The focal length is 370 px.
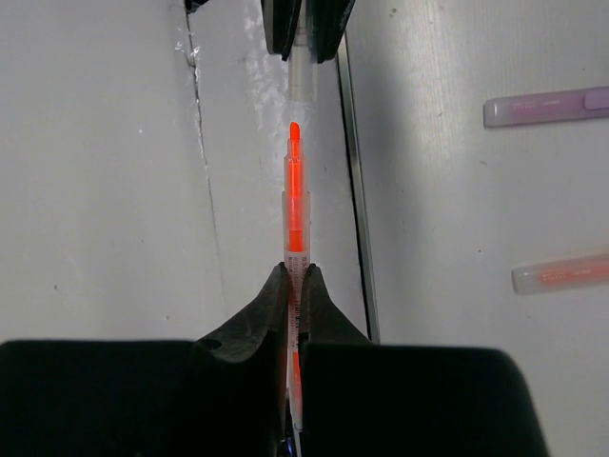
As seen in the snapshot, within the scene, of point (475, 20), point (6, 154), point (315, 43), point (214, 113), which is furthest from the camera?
point (6, 154)

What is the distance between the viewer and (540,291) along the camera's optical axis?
0.329 metres

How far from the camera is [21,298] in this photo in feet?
1.515

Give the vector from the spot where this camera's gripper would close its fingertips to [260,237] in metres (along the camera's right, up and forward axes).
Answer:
(-0.048, 0.007, 0.234)

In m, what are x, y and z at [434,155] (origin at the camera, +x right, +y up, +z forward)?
(0.112, 0.064, 0.343)

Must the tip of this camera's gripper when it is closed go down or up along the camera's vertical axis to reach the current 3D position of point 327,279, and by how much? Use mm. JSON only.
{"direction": "down", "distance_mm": 34}

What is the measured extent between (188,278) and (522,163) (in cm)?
35.1

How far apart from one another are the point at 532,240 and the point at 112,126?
0.443m

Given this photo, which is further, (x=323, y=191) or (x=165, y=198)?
(x=165, y=198)

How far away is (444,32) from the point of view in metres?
0.331

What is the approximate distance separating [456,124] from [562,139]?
0.090m

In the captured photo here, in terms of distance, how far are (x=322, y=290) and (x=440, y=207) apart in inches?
10.33

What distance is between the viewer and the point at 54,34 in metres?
0.413

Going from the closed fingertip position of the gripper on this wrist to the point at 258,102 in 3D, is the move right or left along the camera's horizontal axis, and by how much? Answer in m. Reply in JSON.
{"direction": "left", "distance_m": 0.048}

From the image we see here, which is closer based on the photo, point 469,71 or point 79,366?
point 79,366

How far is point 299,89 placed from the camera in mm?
124

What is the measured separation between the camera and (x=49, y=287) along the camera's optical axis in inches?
17.76

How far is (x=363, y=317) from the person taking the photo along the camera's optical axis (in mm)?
366

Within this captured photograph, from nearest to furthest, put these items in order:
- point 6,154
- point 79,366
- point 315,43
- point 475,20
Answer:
point 79,366 → point 315,43 → point 475,20 → point 6,154

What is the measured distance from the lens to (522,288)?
1.092ft

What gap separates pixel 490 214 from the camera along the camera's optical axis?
0.337 metres

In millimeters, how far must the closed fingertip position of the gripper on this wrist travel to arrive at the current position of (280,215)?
230

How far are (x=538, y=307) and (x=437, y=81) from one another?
0.734 feet

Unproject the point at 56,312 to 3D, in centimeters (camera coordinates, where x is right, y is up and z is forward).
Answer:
(-31.4, -10.6, 45.2)

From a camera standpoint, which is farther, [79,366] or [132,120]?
[132,120]

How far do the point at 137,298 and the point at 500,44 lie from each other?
451 mm

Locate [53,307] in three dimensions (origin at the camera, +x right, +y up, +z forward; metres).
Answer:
(-0.318, -0.101, 0.453)
